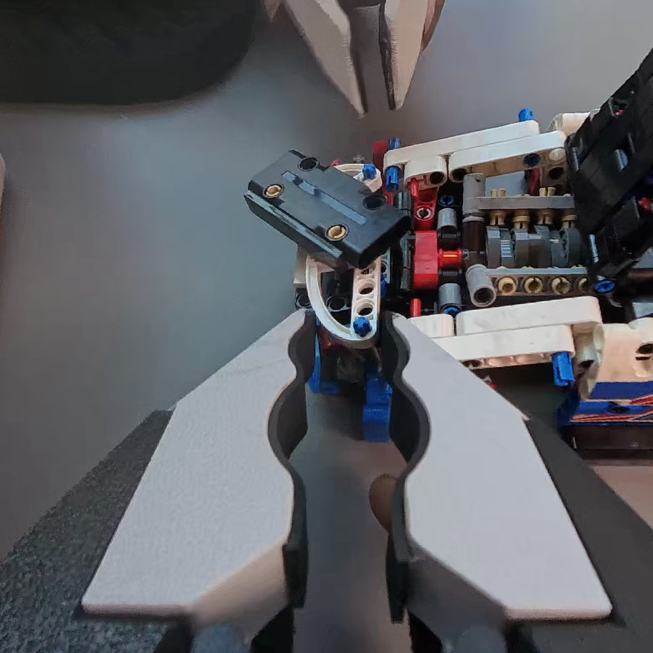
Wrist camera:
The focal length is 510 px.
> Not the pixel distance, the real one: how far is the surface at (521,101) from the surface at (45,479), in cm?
It's about 25.8 centimetres.
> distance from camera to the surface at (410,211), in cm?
Depth: 17.7 centimetres.
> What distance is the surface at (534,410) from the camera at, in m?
Close to 0.170 metres.
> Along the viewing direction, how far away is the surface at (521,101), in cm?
I'd say 24.5 centimetres.
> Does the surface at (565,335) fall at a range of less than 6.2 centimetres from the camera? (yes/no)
No.
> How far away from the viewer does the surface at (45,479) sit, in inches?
Estimated at 7.1 inches.
